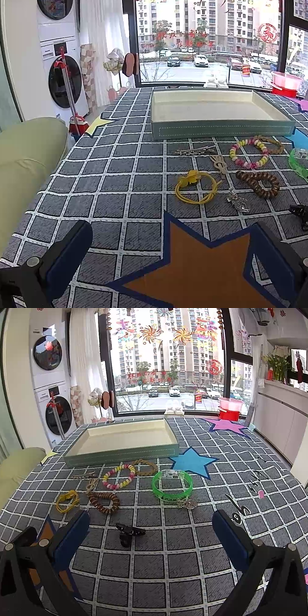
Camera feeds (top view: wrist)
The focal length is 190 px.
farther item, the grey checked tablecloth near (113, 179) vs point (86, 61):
Point (86, 61).
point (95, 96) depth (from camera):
2.00 m.
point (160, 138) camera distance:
0.33 m.
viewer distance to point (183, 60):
2.01 m.
